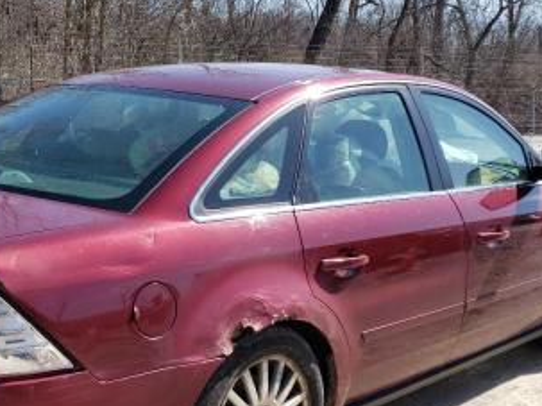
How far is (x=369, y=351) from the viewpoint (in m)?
3.60

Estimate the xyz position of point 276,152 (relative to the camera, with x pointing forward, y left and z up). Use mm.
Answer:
(3428, -19, 189)

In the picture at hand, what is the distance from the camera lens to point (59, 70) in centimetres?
2350

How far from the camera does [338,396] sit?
11.5 feet

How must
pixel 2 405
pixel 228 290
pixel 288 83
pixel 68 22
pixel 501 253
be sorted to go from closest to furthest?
pixel 2 405 → pixel 228 290 → pixel 288 83 → pixel 501 253 → pixel 68 22

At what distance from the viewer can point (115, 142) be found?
11.1 feet

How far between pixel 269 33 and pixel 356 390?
30395 mm

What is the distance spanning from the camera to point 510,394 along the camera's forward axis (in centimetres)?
474

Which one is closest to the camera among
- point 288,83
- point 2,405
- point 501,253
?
point 2,405

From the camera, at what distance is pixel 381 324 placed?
3631 mm

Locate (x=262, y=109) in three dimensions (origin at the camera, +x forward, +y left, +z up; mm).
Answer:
(3448, 35, 352)

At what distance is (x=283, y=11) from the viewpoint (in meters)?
35.1

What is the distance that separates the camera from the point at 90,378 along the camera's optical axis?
2592 mm

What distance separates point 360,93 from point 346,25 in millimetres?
28430

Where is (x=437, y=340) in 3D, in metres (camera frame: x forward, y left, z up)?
(4.00, -0.74, -0.61)

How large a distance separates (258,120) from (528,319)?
7.07 ft

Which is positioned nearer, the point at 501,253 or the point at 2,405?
the point at 2,405

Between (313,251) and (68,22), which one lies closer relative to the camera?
(313,251)

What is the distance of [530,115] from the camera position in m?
29.9

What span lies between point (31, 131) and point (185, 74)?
2.45 ft

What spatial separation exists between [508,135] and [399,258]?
1511mm

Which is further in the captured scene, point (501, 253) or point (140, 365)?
point (501, 253)

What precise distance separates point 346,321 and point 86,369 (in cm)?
119
